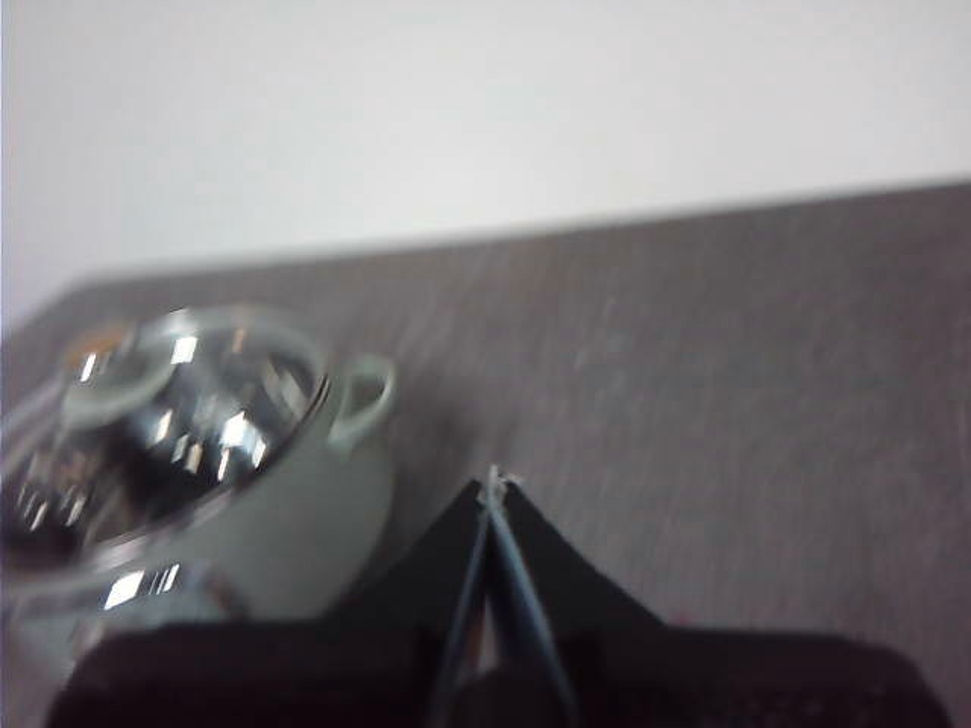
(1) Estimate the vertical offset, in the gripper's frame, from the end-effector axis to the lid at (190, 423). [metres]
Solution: Down by 0.153 metres.
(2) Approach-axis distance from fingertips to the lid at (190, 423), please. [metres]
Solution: 0.339 metres.
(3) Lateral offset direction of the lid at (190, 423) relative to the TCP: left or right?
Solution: Left.
